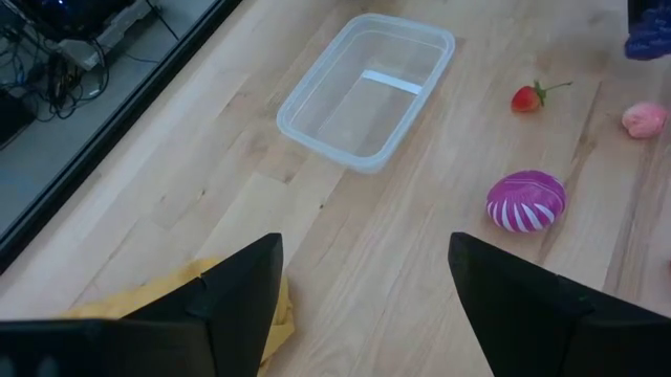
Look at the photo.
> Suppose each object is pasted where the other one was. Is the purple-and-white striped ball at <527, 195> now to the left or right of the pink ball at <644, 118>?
right
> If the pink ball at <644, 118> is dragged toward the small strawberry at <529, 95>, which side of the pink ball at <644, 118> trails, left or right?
right
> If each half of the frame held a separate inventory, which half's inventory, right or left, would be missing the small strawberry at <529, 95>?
left
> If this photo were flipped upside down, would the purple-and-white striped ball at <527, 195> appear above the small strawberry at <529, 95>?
yes
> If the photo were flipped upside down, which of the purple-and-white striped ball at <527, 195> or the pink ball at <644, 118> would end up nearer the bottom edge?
the pink ball
